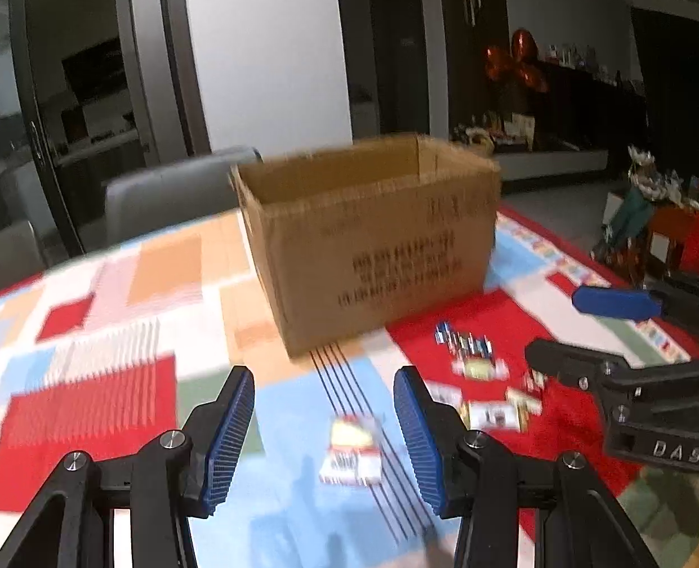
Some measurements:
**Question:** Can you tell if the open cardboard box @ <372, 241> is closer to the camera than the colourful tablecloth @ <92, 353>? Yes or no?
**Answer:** Yes.

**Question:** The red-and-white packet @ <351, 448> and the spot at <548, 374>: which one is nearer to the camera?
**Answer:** The spot at <548, 374>.

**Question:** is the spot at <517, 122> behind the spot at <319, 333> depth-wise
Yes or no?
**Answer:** Yes.

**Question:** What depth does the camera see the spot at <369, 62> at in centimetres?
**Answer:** 306.8 centimeters.

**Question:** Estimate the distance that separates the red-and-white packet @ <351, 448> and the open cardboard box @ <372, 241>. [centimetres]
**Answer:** 16.2 centimeters.

